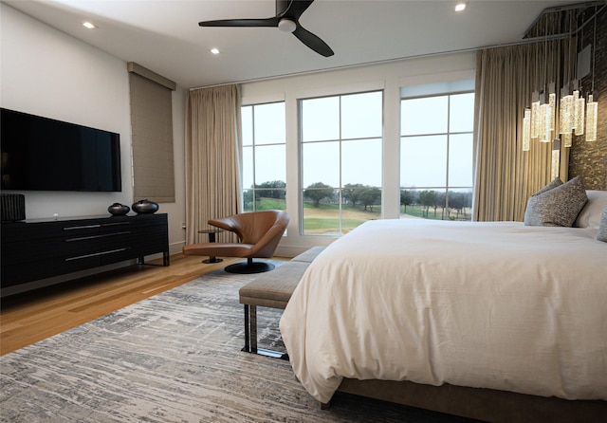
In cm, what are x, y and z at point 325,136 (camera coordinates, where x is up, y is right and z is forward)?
(133, 39, 507)

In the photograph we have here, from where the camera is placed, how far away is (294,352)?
4.19ft

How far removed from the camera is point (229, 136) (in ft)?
16.2

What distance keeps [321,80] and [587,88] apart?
323 cm

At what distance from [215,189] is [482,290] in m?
4.61

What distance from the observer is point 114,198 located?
3.99 meters

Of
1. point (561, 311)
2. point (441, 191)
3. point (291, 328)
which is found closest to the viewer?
point (561, 311)

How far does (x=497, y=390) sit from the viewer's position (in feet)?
3.57

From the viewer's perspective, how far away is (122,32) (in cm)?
334

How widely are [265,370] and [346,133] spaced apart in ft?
12.8

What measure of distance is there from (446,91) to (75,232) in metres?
4.97

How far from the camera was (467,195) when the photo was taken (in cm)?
418

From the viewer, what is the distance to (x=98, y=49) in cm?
376

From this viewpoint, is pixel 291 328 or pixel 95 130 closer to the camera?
pixel 291 328

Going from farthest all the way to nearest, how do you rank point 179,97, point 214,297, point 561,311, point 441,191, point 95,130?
point 179,97
point 441,191
point 95,130
point 214,297
point 561,311

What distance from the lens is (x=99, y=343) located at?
1962mm

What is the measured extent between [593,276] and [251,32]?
3652 mm

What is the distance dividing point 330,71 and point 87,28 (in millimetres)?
3136

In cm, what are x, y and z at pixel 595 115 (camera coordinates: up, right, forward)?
(85, 257, 253)

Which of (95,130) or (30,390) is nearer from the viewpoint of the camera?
(30,390)

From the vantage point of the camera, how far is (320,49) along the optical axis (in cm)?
295

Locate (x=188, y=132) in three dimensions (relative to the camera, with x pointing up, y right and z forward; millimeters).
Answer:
(1427, -2076, 5180)
